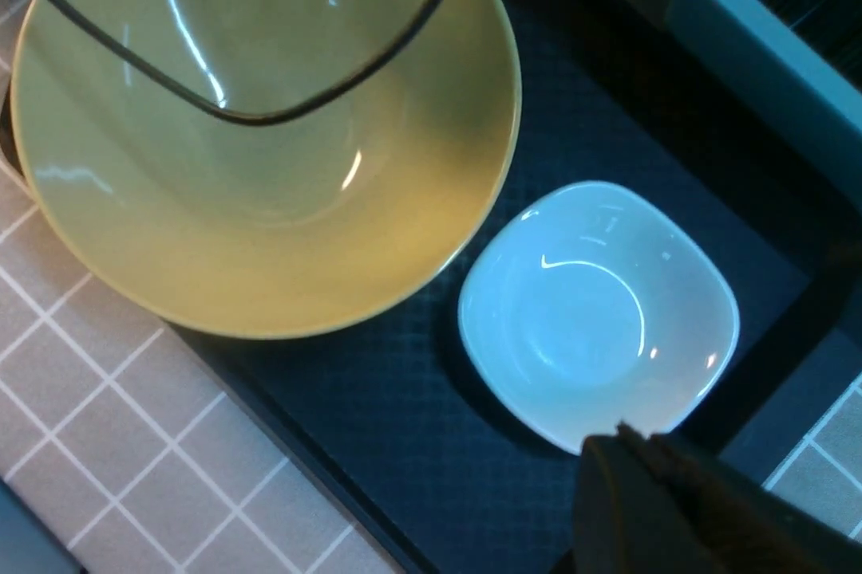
Query: Tell me the width of the bowl near (597, 305) in the real world. Give it in centimetres. Answer in JSON.
Result: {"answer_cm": 12.9}
Query: How much distance separates the camera from the bowl near (597, 305)? Give it in centimetres. Answer in JSON.
Result: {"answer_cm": 39.3}
